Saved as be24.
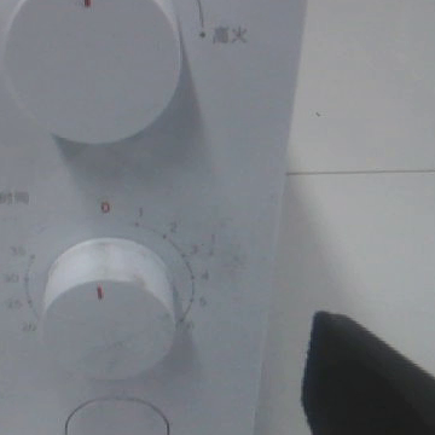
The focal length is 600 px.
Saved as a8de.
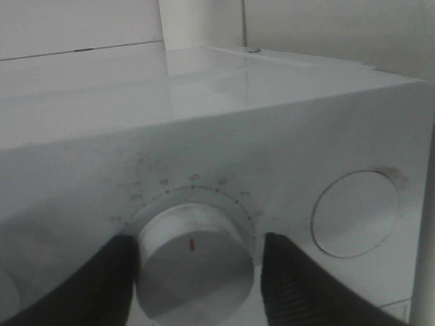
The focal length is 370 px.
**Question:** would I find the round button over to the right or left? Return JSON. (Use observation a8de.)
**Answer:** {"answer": "right"}

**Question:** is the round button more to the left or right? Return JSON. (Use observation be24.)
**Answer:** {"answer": "left"}

